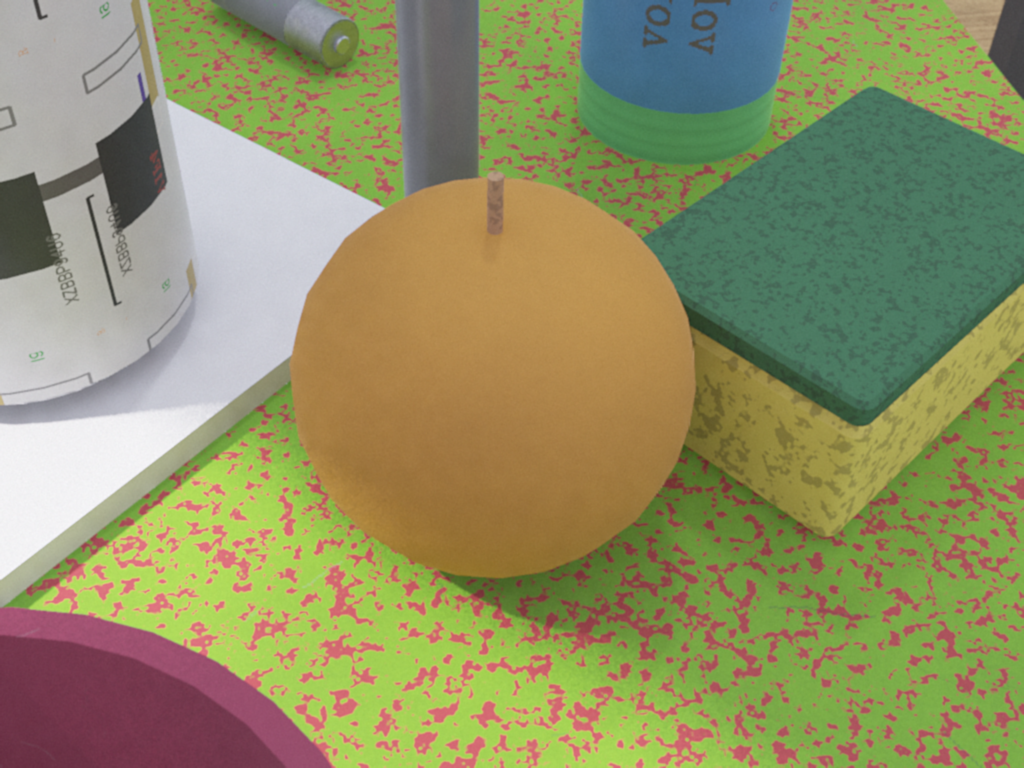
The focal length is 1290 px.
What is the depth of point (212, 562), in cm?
23.3
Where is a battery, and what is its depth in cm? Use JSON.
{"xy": [301, 27], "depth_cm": 34.6}
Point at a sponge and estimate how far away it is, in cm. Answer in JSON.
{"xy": [848, 300], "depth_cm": 23.2}
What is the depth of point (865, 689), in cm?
21.7
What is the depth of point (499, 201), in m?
0.195
